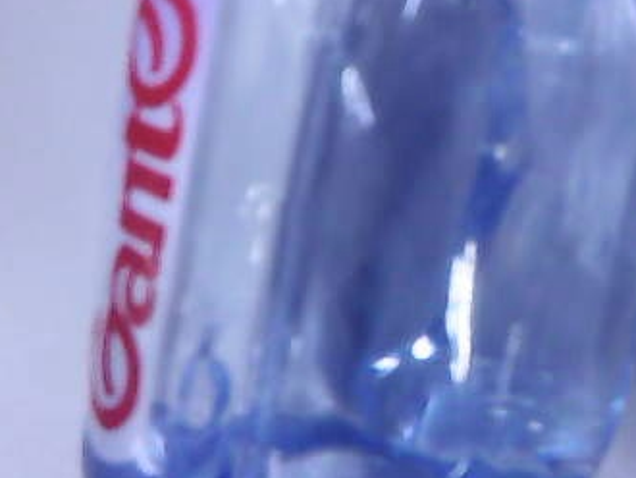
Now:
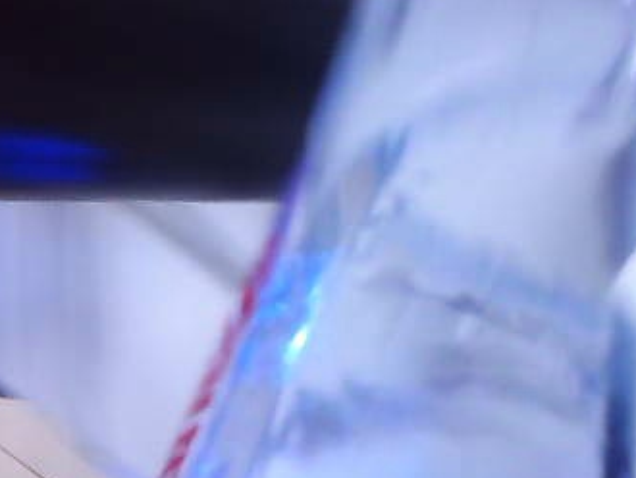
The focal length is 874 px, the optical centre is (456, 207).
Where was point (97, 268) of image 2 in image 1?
out of view
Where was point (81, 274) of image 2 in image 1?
out of view
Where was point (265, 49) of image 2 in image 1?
out of view
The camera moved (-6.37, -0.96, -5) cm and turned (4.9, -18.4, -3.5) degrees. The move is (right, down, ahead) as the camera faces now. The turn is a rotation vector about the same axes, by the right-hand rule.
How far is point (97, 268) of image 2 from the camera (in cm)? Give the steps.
In image 1: out of view, so can't triangulate
Estimated depth ≈ 34.8 cm
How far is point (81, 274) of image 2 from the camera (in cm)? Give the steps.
In image 1: out of view, so can't triangulate
Estimated depth ≈ 35.5 cm
